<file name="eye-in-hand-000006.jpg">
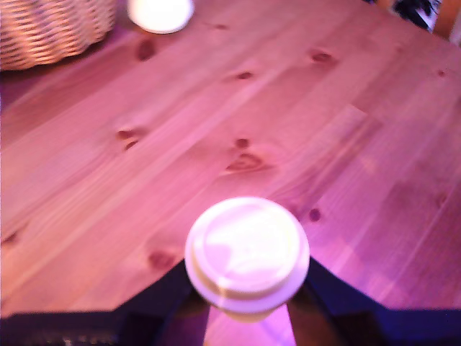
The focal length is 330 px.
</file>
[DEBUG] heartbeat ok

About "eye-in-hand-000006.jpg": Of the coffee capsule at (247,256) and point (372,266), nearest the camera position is the coffee capsule at (247,256).
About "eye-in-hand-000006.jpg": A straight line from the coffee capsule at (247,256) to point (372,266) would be 24.9cm long.
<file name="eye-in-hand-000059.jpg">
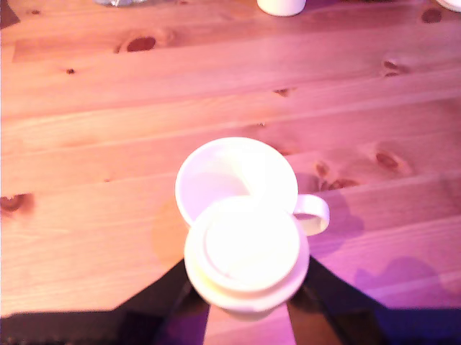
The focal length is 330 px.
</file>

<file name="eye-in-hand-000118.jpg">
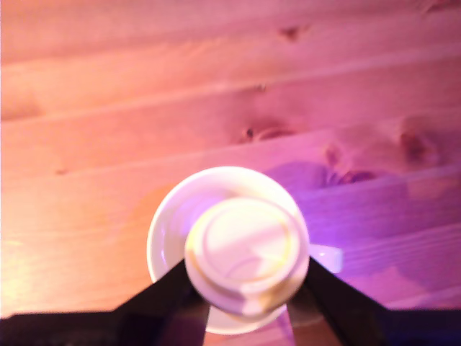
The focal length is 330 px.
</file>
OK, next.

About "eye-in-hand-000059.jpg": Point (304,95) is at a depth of 37.9cm.
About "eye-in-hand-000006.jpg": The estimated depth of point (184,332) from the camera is 9.1cm.
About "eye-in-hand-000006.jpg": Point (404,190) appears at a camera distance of 33.4cm.
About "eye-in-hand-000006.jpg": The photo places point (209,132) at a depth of 36.9cm.
